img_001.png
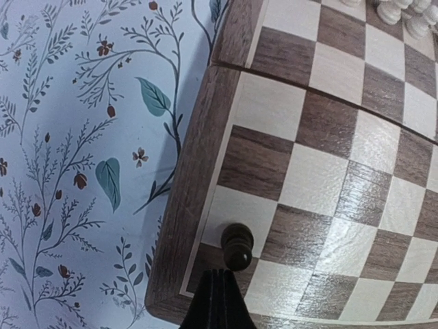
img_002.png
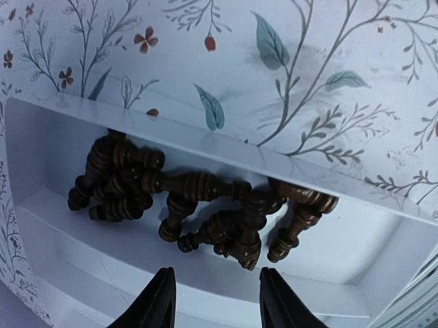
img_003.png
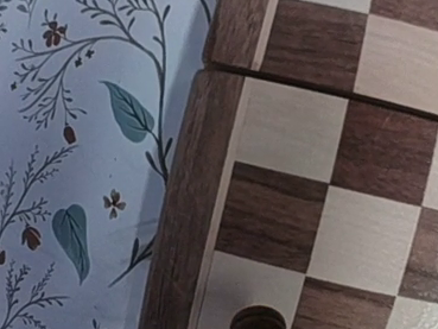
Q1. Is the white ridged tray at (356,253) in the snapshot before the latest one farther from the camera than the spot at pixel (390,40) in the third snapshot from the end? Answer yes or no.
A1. yes

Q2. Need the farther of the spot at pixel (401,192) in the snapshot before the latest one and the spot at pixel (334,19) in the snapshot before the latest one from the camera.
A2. the spot at pixel (401,192) in the snapshot before the latest one

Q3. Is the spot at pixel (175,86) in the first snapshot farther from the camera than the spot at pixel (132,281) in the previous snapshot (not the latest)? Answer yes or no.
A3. no

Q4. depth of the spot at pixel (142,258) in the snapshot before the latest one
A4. 12.7 cm

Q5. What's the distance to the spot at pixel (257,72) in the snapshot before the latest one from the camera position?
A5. 11.0 cm

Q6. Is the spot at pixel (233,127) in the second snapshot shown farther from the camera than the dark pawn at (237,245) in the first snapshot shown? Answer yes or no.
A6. yes

